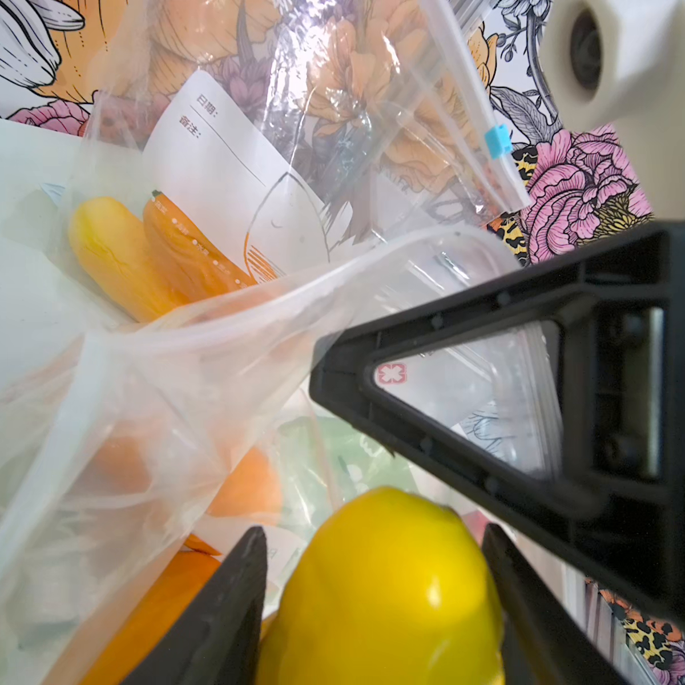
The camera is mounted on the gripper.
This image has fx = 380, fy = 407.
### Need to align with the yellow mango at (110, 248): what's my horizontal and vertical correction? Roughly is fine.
8 in to the left and 0 in up.

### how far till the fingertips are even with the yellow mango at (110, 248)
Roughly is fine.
9 in.

